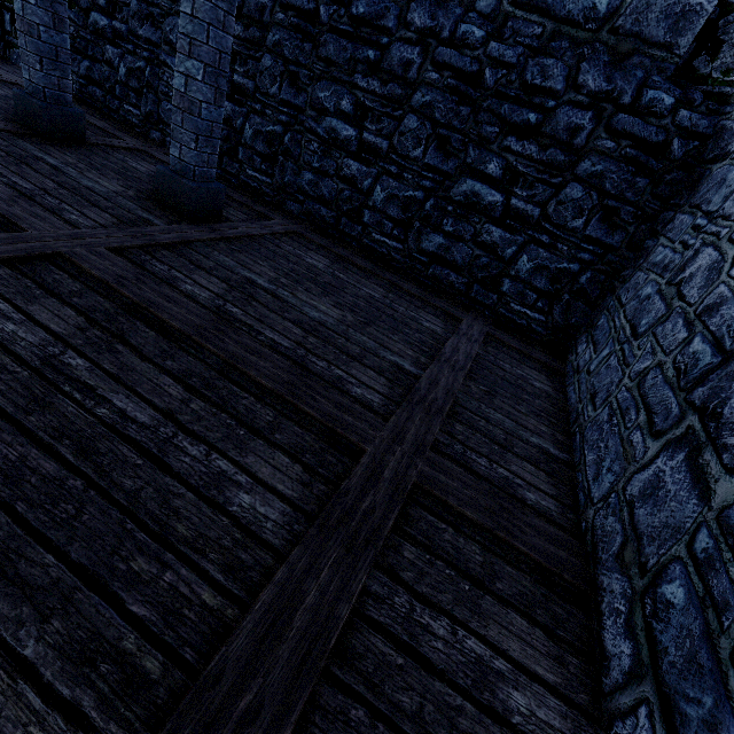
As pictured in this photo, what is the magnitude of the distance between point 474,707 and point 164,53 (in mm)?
8622

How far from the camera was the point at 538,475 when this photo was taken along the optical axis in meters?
2.60

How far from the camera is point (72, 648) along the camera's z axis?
1087 mm

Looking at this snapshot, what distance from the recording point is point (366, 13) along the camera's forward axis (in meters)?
4.61

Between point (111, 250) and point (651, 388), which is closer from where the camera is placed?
point (651, 388)

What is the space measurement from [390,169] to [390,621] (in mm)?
5180

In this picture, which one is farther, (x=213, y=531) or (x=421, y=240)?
(x=421, y=240)

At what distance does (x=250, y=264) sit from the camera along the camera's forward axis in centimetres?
378

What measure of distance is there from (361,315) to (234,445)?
2152mm

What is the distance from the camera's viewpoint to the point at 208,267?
133 inches

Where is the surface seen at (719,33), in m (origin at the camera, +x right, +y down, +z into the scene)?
(3.64, -3.44, 3.79)

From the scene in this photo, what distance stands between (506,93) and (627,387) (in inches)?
147

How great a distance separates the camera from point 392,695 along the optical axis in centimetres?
127

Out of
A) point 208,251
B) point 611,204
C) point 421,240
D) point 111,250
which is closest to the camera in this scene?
point 111,250

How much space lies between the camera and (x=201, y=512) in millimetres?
1547

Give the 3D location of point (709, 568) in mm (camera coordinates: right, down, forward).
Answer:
(1295, 762, 1389)

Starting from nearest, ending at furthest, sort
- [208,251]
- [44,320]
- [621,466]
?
[44,320], [621,466], [208,251]

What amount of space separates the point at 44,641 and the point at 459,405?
2.61 m

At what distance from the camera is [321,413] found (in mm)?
2266

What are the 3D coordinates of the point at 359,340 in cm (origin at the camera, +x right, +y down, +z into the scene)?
(-7, -24, 329)

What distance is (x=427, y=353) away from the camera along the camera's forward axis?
11.7 feet

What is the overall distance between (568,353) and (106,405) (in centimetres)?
498

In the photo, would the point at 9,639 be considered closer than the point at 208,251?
Yes
